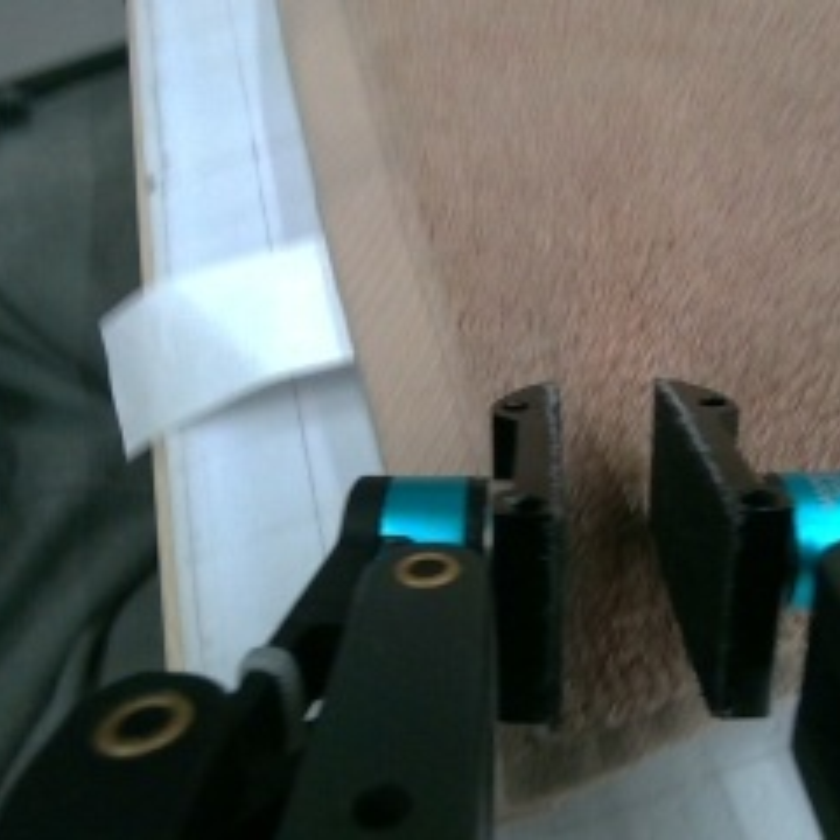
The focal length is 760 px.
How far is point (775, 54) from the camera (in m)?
0.185
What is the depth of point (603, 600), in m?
0.105
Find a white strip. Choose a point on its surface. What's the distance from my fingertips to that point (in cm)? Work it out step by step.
Where the fingertips would meet: pixel (587, 463), depth ≈ 11.2 cm
White strip: pixel (222, 341), depth ≈ 15.1 cm
Forward = object depth - fingertip depth = 15.1 - 11.2 = 3.9 cm
Right of the fingertips ≈ -6.9 cm
Down from the fingertips ≈ -2.2 cm
Total distance = √(forward² + right² + down²) = √(3.9² + (-6.9)² + (-2.2)²) = 8.2 cm
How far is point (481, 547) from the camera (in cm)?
7.9
